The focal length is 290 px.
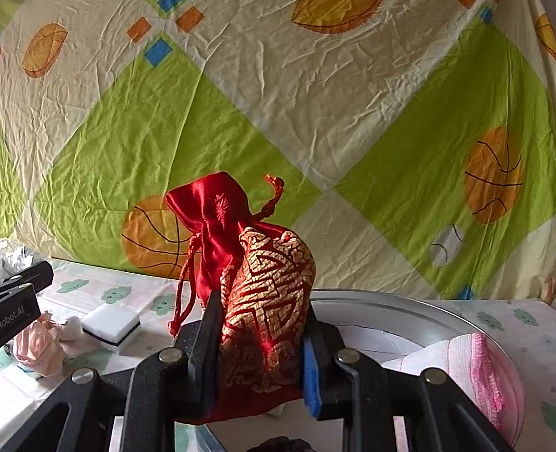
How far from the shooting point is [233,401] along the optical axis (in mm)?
84

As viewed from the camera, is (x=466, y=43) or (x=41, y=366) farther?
(x=466, y=43)

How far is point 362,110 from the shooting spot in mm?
372

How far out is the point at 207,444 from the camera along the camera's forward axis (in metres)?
0.127

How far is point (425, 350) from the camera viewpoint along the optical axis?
22.8 centimetres

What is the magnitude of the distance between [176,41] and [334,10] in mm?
241

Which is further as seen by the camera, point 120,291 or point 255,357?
point 120,291

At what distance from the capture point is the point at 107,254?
1.490ft

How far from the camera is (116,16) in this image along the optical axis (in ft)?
1.144

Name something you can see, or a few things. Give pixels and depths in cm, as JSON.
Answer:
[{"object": "red pouch", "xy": [267, 297], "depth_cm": 9.4}]

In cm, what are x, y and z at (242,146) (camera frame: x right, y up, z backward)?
(-4.8, 10.9, -38.7)

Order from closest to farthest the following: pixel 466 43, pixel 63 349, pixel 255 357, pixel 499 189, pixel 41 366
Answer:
pixel 255 357 < pixel 41 366 < pixel 63 349 < pixel 466 43 < pixel 499 189

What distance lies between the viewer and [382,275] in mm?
443

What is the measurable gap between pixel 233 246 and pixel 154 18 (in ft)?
1.463

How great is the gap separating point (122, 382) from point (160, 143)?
38.9 centimetres

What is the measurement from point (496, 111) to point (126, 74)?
60.5cm

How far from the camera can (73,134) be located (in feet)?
1.298

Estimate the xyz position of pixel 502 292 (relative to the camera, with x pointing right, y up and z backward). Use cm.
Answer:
(42.2, -12.2, -41.8)
